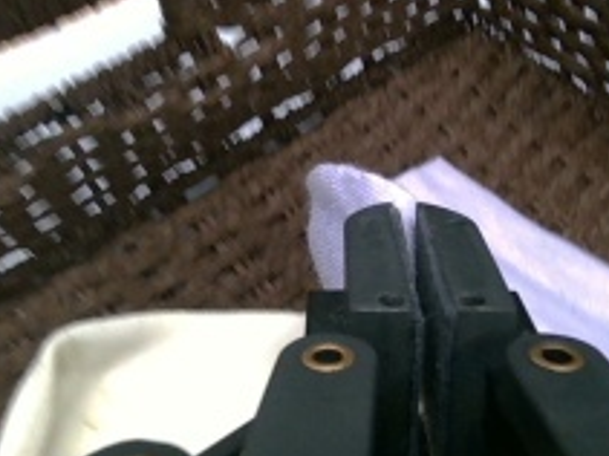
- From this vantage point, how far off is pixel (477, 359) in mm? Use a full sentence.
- Looking through the camera, pixel (477, 359) is about 79 mm away.
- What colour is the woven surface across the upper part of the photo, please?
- Dark brown
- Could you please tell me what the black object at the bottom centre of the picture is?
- A robotic gripper
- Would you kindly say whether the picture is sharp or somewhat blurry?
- Somewhat blurry
